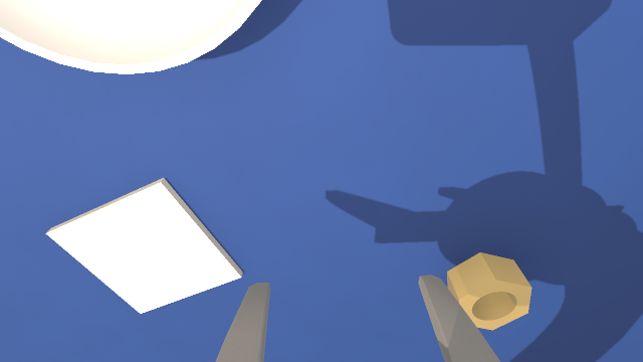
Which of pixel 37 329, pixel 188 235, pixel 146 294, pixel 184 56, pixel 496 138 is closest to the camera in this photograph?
pixel 184 56

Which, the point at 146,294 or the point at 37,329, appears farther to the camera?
the point at 37,329

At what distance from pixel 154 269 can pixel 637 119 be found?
250 mm

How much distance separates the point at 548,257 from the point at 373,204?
0.371 feet

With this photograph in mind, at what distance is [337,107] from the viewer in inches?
6.00

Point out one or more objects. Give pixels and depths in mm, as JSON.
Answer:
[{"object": "tile", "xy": [148, 247], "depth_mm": 187}, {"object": "nut", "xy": [485, 281], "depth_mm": 188}]

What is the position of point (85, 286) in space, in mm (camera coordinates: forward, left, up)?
(207, 138, -61)

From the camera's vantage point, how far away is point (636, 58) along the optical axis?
0.476 feet

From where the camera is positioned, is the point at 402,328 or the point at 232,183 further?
the point at 402,328

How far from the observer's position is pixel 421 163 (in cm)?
16.9

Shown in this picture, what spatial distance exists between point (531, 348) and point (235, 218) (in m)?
0.232

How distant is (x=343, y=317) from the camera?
230 mm

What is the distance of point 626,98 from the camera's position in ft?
0.506

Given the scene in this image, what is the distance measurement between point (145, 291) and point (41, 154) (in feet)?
0.299

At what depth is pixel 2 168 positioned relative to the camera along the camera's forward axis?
164 mm

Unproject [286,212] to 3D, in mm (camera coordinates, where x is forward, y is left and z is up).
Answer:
(182, 18, -16)

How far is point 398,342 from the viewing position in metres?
0.247

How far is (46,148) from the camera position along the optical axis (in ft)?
0.521
